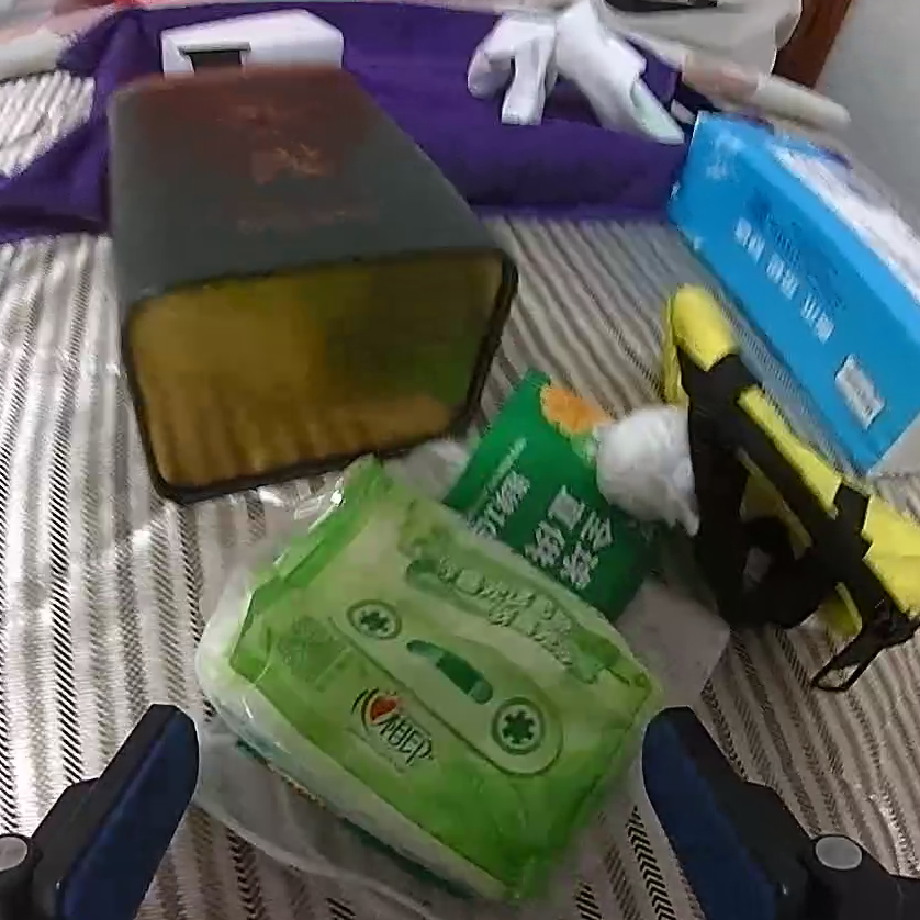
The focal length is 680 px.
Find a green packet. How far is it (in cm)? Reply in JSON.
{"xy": [422, 683], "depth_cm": 10.5}
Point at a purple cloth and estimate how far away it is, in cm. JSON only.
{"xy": [562, 167], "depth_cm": 23.3}
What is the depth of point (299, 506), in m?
0.159
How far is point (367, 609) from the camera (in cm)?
11.1
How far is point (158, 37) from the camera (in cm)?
27.4
